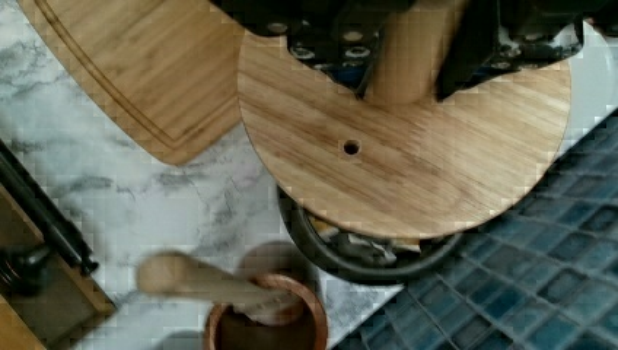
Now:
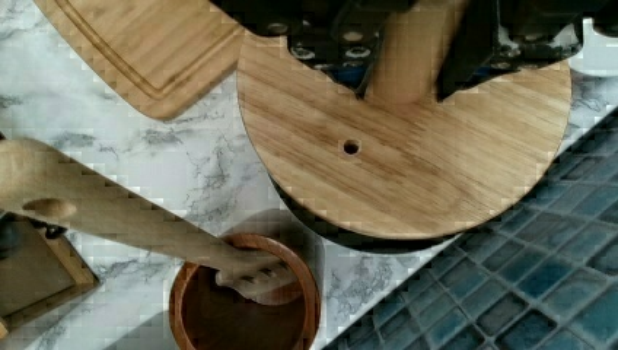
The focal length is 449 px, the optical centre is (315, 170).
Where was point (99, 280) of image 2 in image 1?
[117, 308]
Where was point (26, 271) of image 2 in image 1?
[60, 305]
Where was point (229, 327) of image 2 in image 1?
[247, 349]
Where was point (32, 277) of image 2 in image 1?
[65, 310]
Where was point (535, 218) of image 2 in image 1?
[497, 249]
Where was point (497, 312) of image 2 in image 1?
[468, 330]
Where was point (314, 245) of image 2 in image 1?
[312, 274]
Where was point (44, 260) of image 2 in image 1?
[71, 293]
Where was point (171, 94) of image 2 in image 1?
[185, 143]
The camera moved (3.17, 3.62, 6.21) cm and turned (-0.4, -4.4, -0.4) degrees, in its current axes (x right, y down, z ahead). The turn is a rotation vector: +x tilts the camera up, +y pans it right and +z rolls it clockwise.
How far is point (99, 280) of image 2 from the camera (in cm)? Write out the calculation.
Same point in image 1: (117, 308)
Lens distortion: small
With the camera's turn undone = (117, 308) rotated by (0.4, 4.4, 0.4) degrees = (156, 299)
Shift in x = 156 - 99 = 57 px
Pixels from centre = 156 - 315 = -159 px
Depth = (focal length * move right - pixels from centre * move ahead) / shift = (449 * 3.17 - (-159) * 6.21) / 57 = (1423.33 - (-987.39)) / 57 = 2410.72 / 57 = 42.3 cm
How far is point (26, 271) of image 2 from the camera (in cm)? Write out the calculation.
Same point in image 1: (60, 305)
Lens distortion: small
With the camera's turn undone = (60, 305) rotated by (0.4, 4.4, 0.4) degrees = (103, 295)
Shift in x = 103 - 26 = 77 px
Pixels from centre = 103 - 315 = -212 px
Depth = (focal length * move right - pixels from centre * move ahead) / shift = (449 * 3.17 - (-212) * 6.21) / 77 = (1423.33 - (-1316.52)) / 77 = 2739.85 / 77 = 35.6 cm
